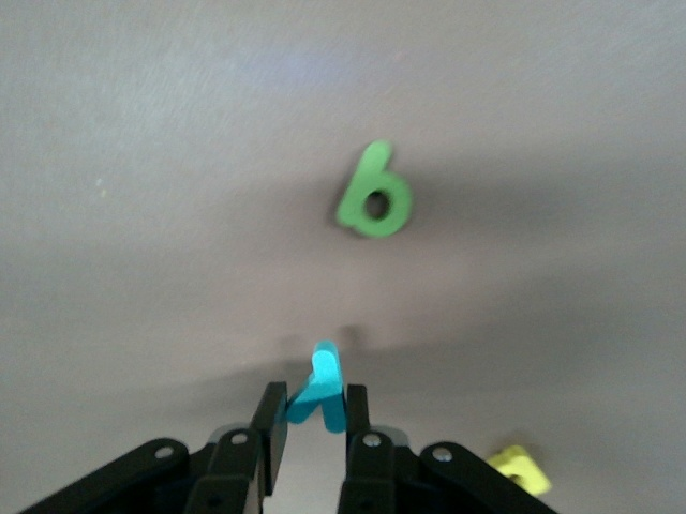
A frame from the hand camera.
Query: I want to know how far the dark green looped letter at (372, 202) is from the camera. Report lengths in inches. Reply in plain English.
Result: It's roughly 6.3 inches from the lens.
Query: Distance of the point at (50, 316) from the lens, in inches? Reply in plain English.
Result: Close to 6.8 inches.
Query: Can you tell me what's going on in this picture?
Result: A black two-fingered gripper has a blue letter-like piece between its fingertips above a plain grey surface, with a green piece shaped like a 6 or b lying ahead and a yellow piece partly hidden at the lower right.
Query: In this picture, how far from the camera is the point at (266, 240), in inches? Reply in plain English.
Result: About 6.5 inches from the camera.
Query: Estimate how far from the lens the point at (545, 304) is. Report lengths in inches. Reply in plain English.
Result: Maybe 6.8 inches.
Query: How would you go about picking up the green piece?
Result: Open the fingers, come down over it and close gently on the opposite outer sides of its rounded loop, since it looks fairly flat.
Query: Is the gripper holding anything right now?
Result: It appears to have a bright blue, Y-shaped piece between its two black fingers.
